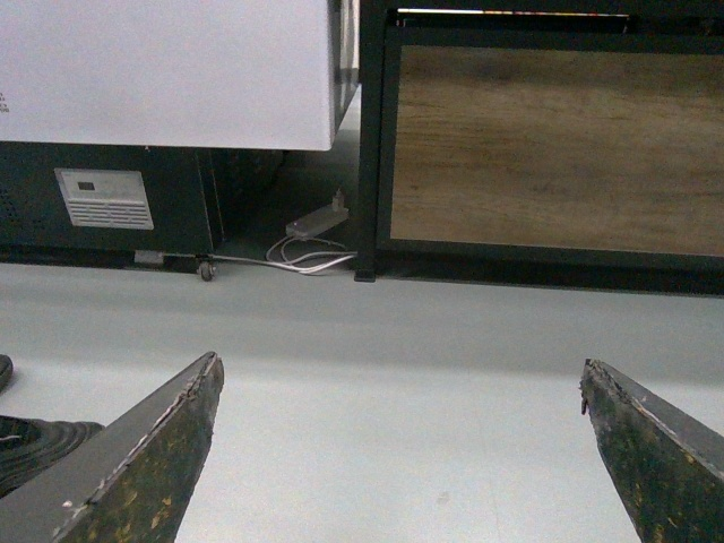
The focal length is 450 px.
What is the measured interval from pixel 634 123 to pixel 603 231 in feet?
0.747

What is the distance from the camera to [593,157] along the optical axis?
88.7 cm

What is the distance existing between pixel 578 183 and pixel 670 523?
0.957 metres

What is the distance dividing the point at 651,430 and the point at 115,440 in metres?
0.089

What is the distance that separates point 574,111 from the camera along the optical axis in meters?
0.842

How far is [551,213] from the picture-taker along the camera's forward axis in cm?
95.5

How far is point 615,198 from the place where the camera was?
3.046ft

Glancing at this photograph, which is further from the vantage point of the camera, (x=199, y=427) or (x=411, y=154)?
(x=411, y=154)

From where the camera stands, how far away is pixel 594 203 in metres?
0.937

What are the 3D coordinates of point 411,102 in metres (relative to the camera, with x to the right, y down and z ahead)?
(0.093, -0.333, 0.854)

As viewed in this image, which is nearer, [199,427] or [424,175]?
[199,427]

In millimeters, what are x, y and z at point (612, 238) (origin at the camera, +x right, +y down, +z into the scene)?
(545, -87, 977)

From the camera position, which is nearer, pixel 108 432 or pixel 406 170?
pixel 108 432

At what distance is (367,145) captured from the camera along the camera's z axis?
0.899 metres

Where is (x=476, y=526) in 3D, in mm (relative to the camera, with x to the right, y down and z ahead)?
(153, 333, 599)

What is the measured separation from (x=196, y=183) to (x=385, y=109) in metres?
0.449

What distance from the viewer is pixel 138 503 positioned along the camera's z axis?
6.8 cm

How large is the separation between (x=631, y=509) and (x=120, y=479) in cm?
8.9

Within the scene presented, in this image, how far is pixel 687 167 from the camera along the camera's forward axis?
885 millimetres

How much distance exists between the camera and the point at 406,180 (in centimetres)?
93.4
